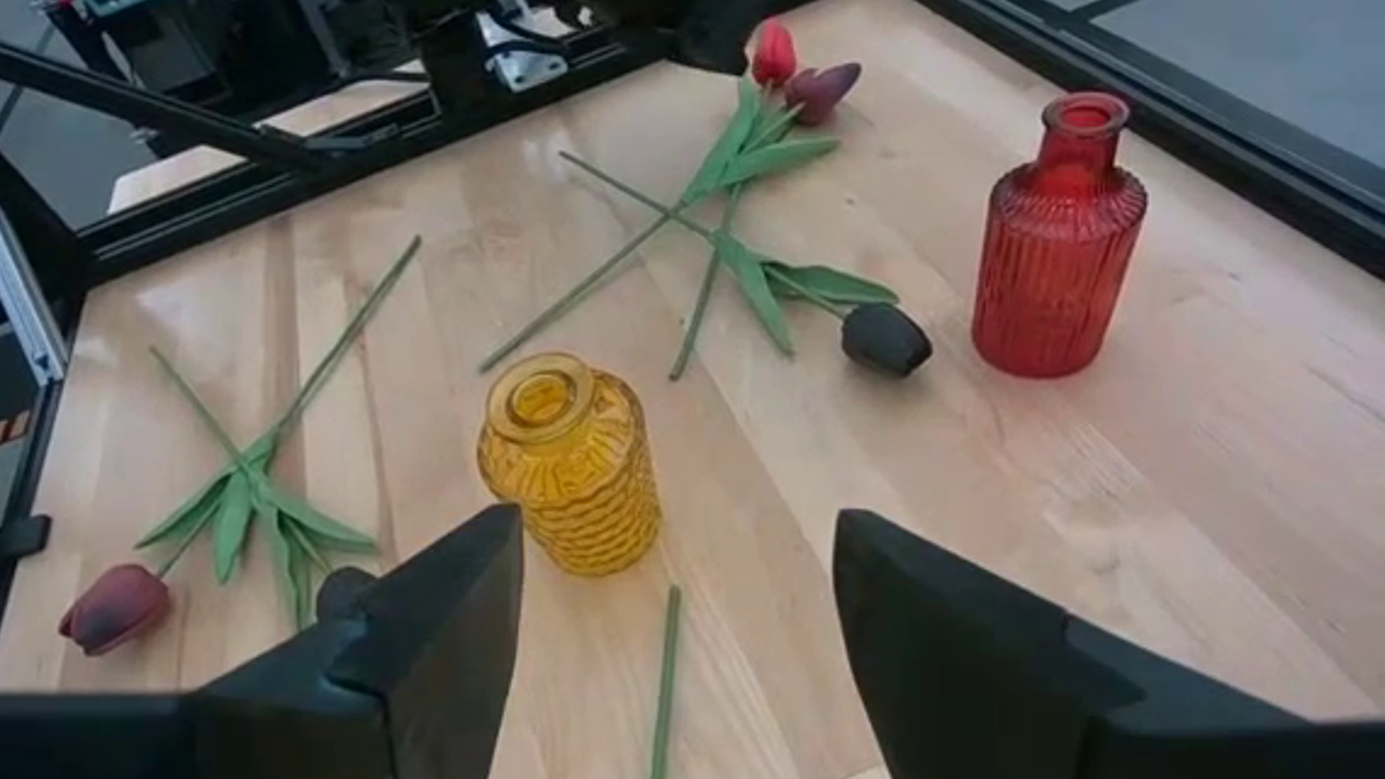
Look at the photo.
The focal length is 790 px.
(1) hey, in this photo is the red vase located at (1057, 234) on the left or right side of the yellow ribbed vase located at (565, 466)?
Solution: right
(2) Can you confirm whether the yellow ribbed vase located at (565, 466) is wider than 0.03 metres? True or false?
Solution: true
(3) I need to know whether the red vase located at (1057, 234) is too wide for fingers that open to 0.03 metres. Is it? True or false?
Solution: true
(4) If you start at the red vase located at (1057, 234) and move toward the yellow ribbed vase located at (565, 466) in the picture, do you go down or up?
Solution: down
